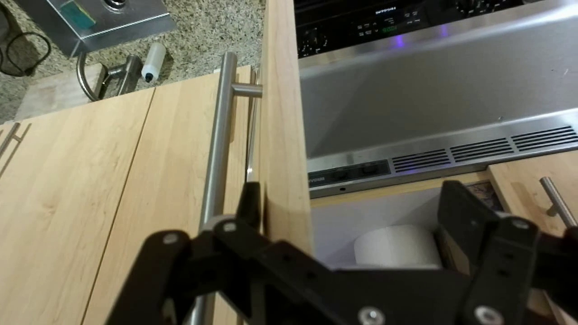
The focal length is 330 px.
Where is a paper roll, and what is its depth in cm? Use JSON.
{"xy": [397, 245], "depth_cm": 59.5}
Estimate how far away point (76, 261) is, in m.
0.562
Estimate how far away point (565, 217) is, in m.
0.394
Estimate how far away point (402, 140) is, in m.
0.538
